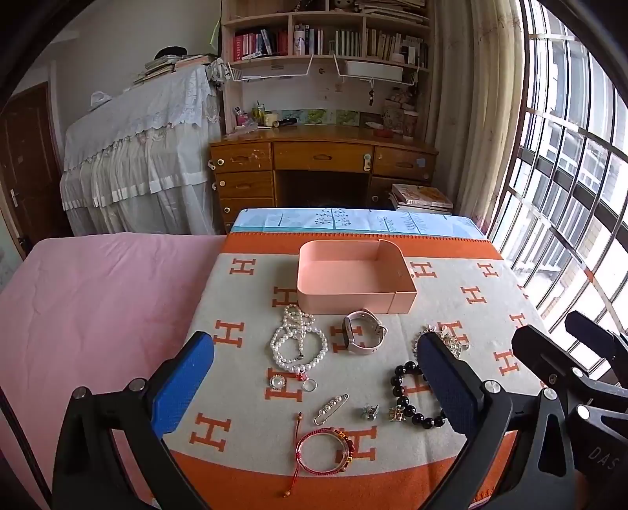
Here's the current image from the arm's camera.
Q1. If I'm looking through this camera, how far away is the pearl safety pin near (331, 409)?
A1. 0.252 m

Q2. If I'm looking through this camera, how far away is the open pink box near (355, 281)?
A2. 0.414 m

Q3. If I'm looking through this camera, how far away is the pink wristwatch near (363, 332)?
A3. 0.337 m

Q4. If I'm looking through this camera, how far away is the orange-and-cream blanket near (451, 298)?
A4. 0.380 m

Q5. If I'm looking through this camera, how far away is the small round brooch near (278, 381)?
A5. 0.279 m

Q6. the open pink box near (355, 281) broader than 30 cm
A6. no

